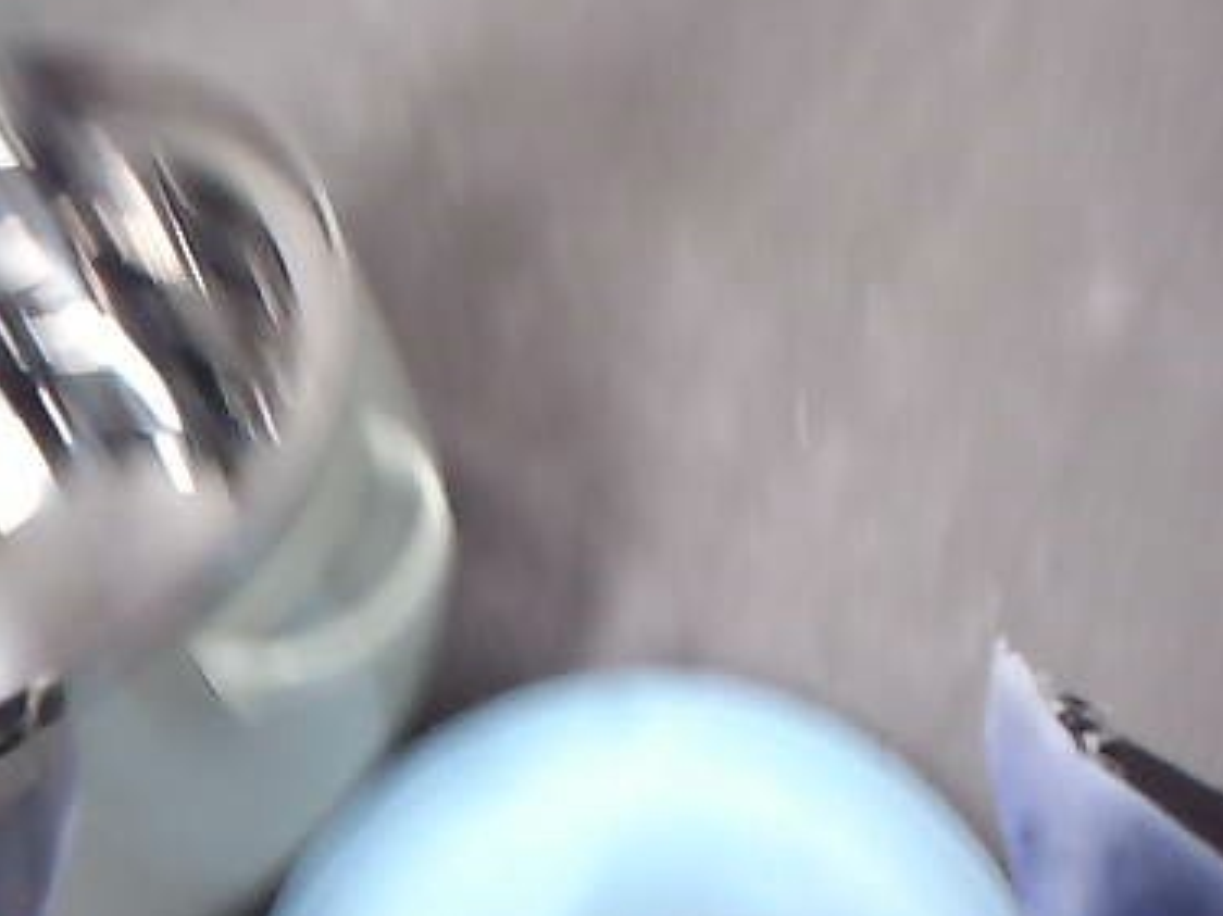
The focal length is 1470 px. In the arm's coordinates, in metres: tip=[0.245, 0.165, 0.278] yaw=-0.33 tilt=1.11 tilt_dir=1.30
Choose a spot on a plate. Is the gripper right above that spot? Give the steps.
Plate: at (578, 865)
Spot straight below the gripper: below the image
Error right in the image: about -0.018 m
Error up in the image: about 0.112 m
Image right, in the arm's axes = (cos(yaw), sin(yaw)) = (cos(-0.33), sin(-0.33)) = (0.946, -0.324)
Image up, in the arm's axes = (-sin(yaw), cos(yaw)) = (0.324, 0.946)
Move = error right * image right + error up * image up = -0.018 * (0.946, -0.324) + 0.112 * (0.324, 0.946) = (0.019, 0.112) m
New position = tip + move = (0.245, 0.165) + (0.019, 0.112) = (0.264, 0.277) m
Length of the move = sqrt(0.019^2 + 0.112^2) = 0.114 m
Lined up (within 0.02 m)? 0.114 >= 0.02, so no
